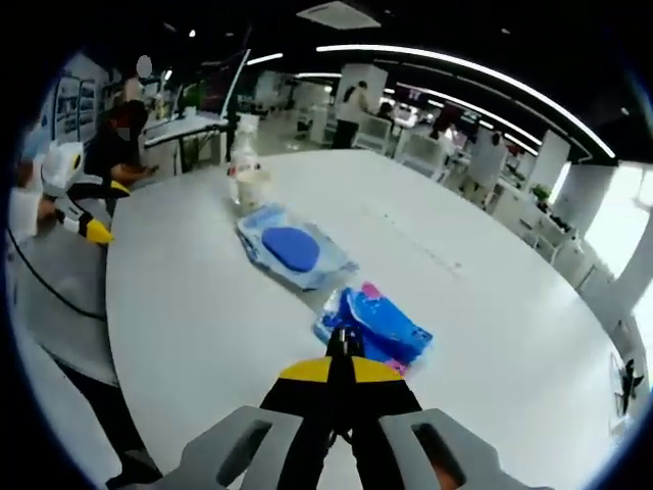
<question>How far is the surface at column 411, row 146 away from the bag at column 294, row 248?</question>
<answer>2587 millimeters or so.</answer>
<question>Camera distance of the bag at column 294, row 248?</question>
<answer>Roughly 334 millimeters.</answer>
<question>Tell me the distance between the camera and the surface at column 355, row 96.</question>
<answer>The depth is 2626 millimeters.</answer>
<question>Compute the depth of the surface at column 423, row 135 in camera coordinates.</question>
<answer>I'd say 2160 millimeters.</answer>
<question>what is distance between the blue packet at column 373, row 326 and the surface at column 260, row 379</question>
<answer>I get 145 millimeters.</answer>
